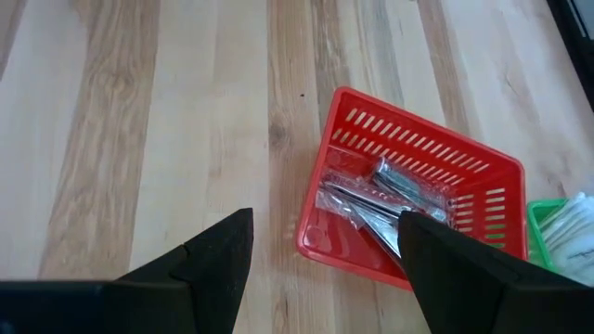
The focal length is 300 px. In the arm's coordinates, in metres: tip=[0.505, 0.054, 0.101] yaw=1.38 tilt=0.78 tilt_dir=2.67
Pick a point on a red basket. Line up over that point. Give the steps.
Red basket: at (372, 131)
Spot straight below the gripper: (271, 253)
Gap right in the picture ≈ 0.066 m
Gap up in the picture ≈ 0.085 m
Picture right, in the arm's axes = (cos(yaw), sin(yaw)) = (cos(1.38), sin(1.38)) = (0.190, 0.982)
Picture up, in the arm's axes = (-sin(yaw), cos(yaw)) = (-0.982, 0.190)
Move = gap right × picture right + gap up × picture up = 0.066 × (0.190, 0.982) + 0.085 × (-0.982, 0.190) = (-0.071, 0.081) m
Goal = tip + move = (0.505, 0.054) + (-0.071, 0.081) = (0.434, 0.135) m
Distance to move = √((-0.071)² + 0.081²) = 0.108 m
Already lined up (within 0.02 m)? 0.108 ≥ 0.02, so no
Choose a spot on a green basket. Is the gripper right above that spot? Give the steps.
Green basket: at (541, 208)
Spot straight below the gripper: (271, 253)
Gap right in the picture ≈ 0.184 m
Gap up in the picture ≈ 0.029 m
Picture right, in the arm's axes = (cos(yaw), sin(yaw)) = (cos(1.38), sin(1.38)) = (0.190, 0.982)
Picture up, in the arm's axes = (-sin(yaw), cos(yaw)) = (-0.982, 0.190)
Move = gap right × picture right + gap up × picture up = 0.184 × (0.190, 0.982) + 0.029 × (-0.982, 0.190) = (0.006, 0.186) m
Goal = tip + move = (0.505, 0.054) + (0.006, 0.186) = (0.511, 0.240) m
Distance to move = √(0.006² + 0.186²) = 0.186 m
Lined up (within 0.02 m)? 0.186 ≥ 0.02, so no
